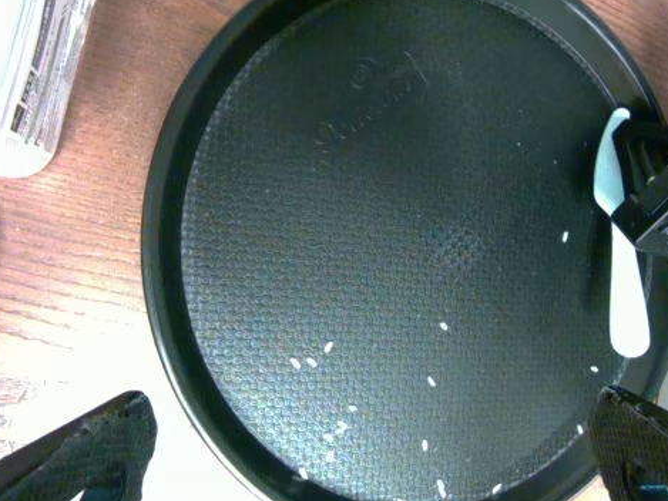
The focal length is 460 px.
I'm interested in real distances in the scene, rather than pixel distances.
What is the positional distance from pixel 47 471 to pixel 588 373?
0.332 meters

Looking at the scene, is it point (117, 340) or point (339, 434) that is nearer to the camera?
point (117, 340)

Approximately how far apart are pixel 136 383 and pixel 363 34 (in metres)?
0.229

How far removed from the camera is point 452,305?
11.19 inches

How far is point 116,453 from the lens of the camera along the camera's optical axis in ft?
0.281

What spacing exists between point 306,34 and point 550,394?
10.89 inches

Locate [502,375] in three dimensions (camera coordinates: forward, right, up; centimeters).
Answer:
(29.3, 11.0, -8.1)

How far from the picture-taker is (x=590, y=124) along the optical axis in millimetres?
312

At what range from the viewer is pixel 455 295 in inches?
11.22

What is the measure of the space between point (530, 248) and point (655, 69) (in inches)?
7.30

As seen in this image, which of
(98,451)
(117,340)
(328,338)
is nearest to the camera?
(98,451)

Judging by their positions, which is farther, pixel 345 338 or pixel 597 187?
pixel 597 187

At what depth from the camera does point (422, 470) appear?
277mm

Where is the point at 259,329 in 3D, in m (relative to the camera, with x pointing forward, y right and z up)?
(0.255, -0.039, -0.043)

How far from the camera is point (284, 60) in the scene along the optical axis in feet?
0.850

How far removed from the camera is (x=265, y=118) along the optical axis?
25.6cm

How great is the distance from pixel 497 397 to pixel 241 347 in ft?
0.545

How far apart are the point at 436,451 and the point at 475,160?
0.605ft

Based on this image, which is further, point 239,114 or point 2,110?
point 239,114

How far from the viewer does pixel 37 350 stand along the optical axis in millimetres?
232

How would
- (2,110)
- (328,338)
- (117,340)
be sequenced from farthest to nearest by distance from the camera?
(328,338) → (117,340) → (2,110)

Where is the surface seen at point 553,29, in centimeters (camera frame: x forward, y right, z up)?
(30.6, 15.2, 15.3)

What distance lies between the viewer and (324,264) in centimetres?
26.4
